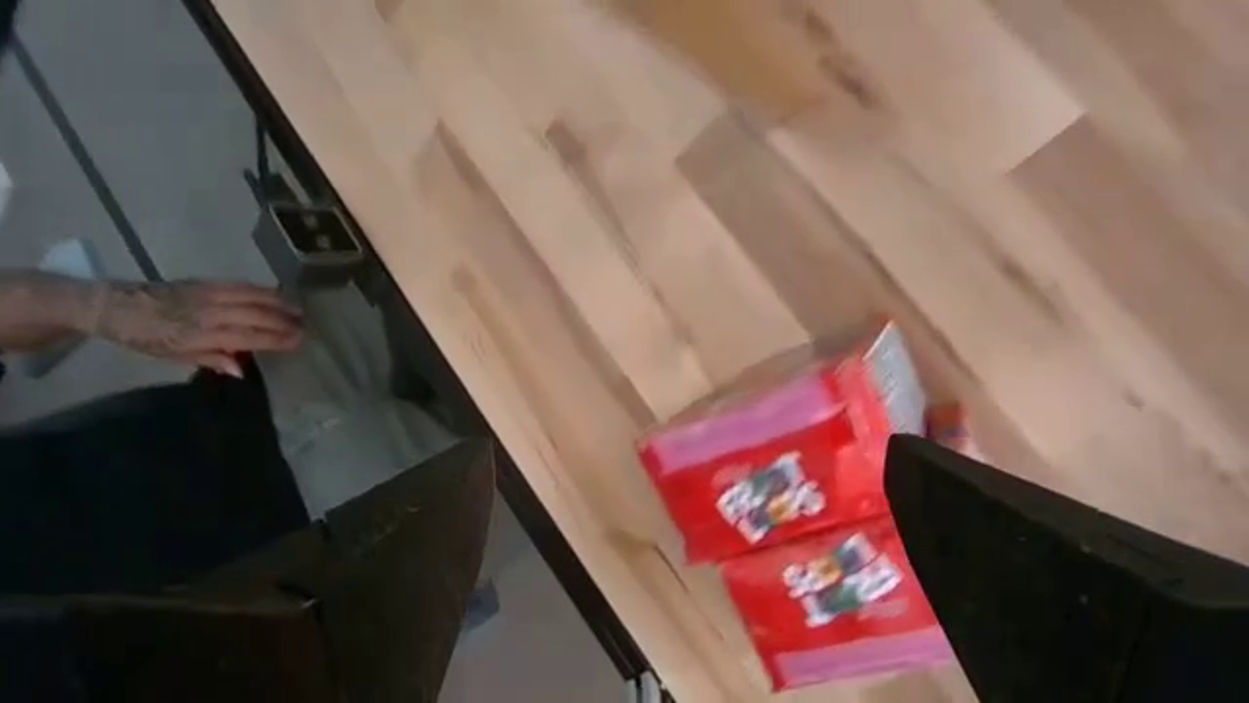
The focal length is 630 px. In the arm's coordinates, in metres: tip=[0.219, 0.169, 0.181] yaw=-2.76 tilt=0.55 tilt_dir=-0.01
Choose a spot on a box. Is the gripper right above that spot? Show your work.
Box: at (810, 496)
Going straight down, the gripper lands at: (804, 387)
Offset right in the picture ~ 0.004 m
Offset up in the picture ~ -0.028 m
Picture right, in the arm's axes = (cos(yaw), sin(yaw)) = (cos(-2.76), sin(-2.76)) = (-0.928, -0.372)
Picture up, in the arm's axes = (-sin(yaw), cos(yaw)) = (0.372, -0.928)
Move = offset right * picture right + offset up * picture up = 0.004 * (-0.928, -0.372) + (-0.028) * (0.372, -0.928) = (-0.014, 0.024) m
Goal = tip + move = (0.219, 0.169) + (-0.014, 0.024) = (0.205, 0.193) m
Length of the move = sqrt((-0.014)**2 + 0.024**2) = 0.028 m
Lined up (within 0.02 m)? 0.028 >= 0.02, so no
